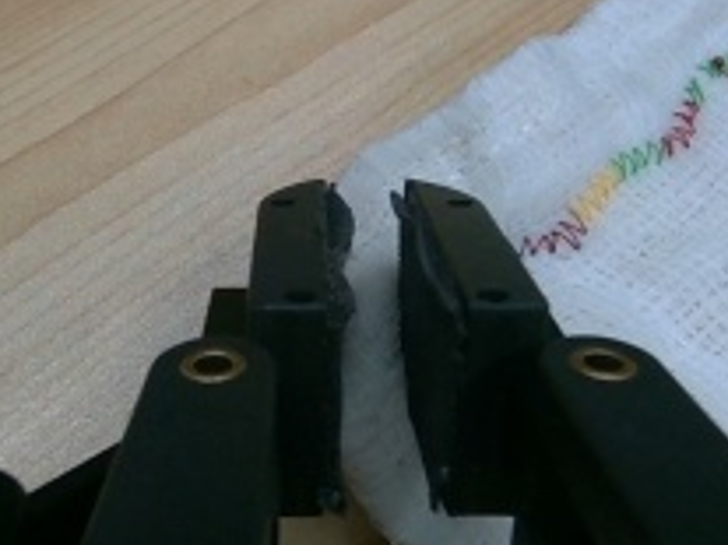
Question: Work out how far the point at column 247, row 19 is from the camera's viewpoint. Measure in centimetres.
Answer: Roughly 13.7 centimetres from the viewpoint.

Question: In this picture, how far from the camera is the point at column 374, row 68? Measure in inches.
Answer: It's 5.3 inches away.

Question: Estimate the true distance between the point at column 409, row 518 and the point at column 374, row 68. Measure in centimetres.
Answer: Around 7.9 centimetres.

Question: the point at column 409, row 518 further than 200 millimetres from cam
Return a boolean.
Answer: False

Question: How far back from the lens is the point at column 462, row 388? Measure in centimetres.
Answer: It's about 8.0 centimetres away.

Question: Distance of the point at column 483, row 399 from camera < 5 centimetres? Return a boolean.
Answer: False

